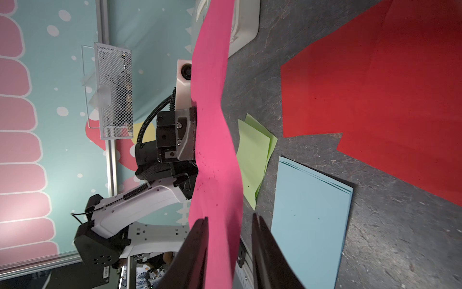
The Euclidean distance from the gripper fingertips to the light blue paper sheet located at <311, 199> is 25 centimetres.
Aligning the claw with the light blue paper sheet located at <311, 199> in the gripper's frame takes 15 centimetres right and 13 centimetres down.
